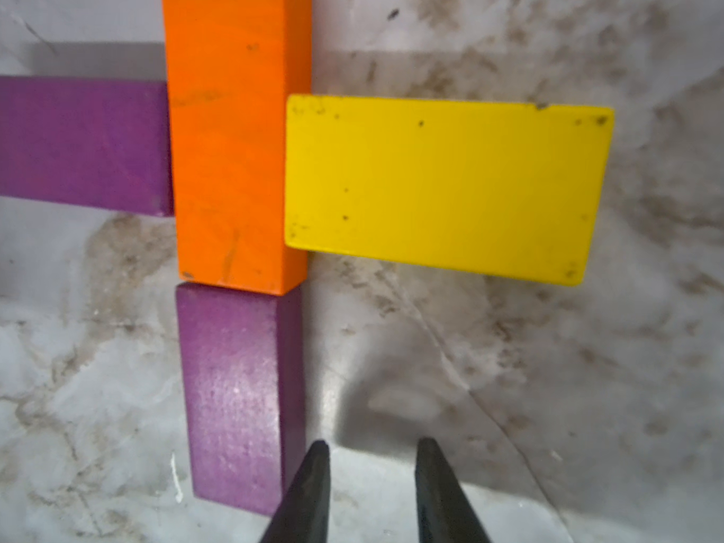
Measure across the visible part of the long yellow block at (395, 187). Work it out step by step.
Physical size ~ 6.0 cm
Edge pixels: (285, 183), (599, 196)
Size in pixels = sqrt((599 - 285)**2 + (196 - 183)**2) = 314 px
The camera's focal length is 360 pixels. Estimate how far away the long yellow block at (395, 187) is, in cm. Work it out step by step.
Distance from the camera = focal length * physical size / size in pixels = 360 * 6.0 / 314 = 6.9 cm
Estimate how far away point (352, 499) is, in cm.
10.5
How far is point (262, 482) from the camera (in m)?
0.09
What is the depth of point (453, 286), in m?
0.09
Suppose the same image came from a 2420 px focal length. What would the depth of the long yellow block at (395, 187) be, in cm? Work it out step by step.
Distance from the camera = focal length * physical size / size in pixels = 2420 * 6.0 / 314 = 46.2 cm
